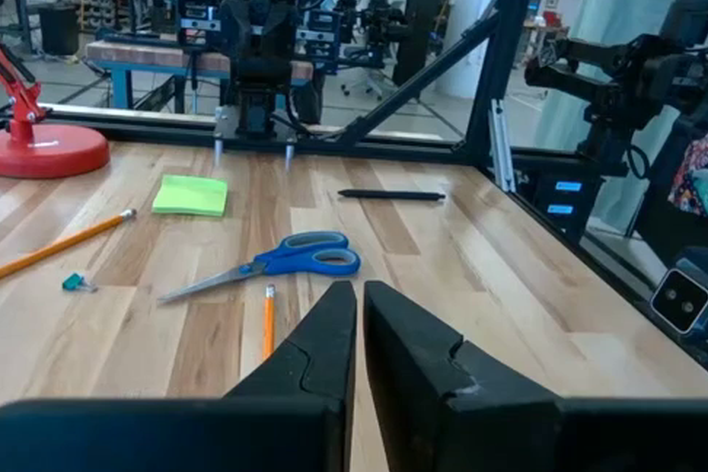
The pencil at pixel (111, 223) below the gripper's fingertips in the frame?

No.

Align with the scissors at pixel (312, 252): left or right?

Left.

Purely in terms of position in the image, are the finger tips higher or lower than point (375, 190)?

Lower.

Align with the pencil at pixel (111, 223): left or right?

Left.

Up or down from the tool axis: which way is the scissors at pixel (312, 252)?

Down.

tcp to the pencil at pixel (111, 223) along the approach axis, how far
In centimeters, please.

34.4 centimeters.

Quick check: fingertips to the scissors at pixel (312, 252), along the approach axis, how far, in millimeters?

316 millimeters.

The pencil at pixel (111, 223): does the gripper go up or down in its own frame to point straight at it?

Down.

